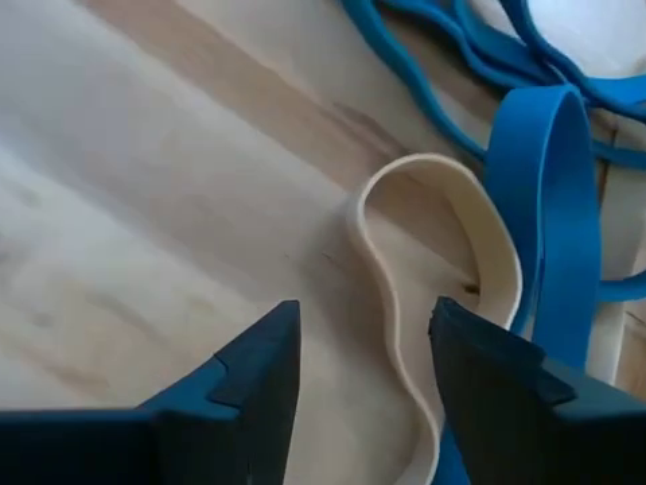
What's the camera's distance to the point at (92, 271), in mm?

123 mm

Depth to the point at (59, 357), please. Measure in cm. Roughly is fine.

12 cm

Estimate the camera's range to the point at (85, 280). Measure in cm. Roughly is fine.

12 cm

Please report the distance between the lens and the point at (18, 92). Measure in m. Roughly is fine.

0.12 m

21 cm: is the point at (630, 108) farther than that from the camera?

No

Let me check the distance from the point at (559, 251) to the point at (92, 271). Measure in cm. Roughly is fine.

14 cm

